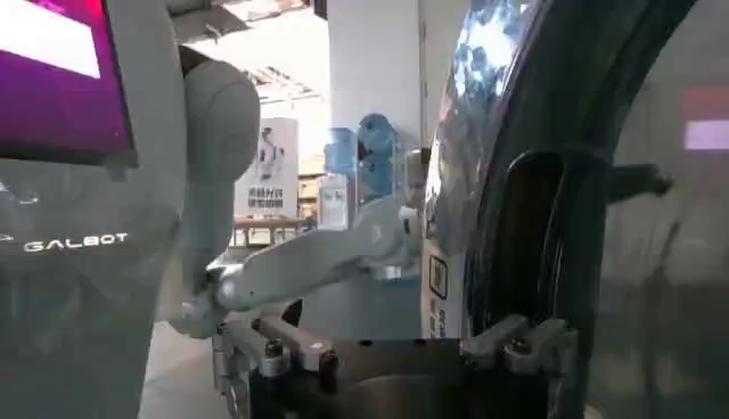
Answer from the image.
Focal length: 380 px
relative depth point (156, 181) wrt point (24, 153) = 67 mm
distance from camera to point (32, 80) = 162 mm
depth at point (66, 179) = 168 mm
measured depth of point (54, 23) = 176 mm
